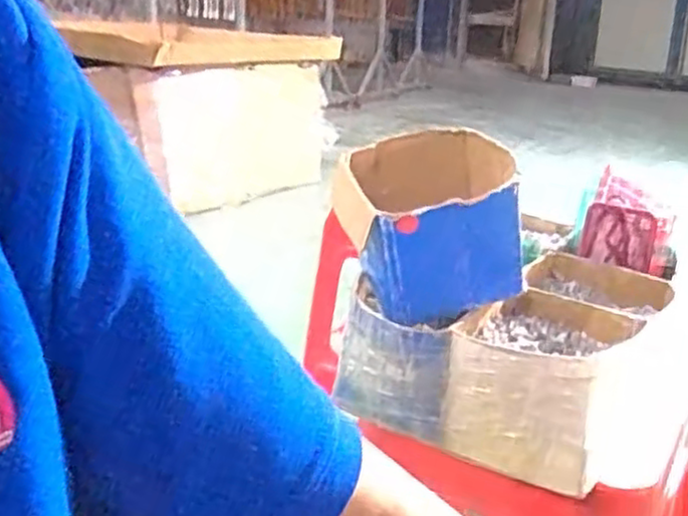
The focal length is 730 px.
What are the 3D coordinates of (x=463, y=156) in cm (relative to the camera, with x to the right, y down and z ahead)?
(11.8, -9.8, 68.8)

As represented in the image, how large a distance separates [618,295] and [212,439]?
593mm

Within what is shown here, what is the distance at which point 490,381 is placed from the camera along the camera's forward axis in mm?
583

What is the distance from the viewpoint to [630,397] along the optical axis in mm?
609

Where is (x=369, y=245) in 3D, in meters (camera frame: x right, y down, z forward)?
(0.025, -0.011, 0.629)

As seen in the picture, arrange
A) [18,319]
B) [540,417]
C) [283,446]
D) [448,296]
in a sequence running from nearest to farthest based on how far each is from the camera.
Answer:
[18,319] < [283,446] < [540,417] < [448,296]

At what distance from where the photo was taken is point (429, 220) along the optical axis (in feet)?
1.912

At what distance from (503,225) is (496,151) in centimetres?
9.8

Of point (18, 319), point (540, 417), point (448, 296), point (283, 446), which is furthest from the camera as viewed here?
point (448, 296)

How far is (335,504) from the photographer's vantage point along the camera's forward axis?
263 mm

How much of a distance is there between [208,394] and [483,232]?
38.5 cm

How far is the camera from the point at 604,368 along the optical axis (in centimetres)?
55.7

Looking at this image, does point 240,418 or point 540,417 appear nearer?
point 240,418

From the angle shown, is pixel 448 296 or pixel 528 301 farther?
pixel 528 301

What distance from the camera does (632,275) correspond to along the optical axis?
750 mm

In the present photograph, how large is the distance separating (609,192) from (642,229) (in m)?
0.062

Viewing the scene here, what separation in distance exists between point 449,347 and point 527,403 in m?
0.076

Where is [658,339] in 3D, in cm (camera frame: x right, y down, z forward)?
(29.2, 7.6, 64.2)

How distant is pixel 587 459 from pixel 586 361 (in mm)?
81

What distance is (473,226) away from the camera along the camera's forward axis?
0.596 m

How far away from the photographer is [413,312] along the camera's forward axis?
2.052 ft

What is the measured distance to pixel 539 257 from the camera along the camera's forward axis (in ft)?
2.526

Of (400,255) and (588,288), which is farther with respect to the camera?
(588,288)
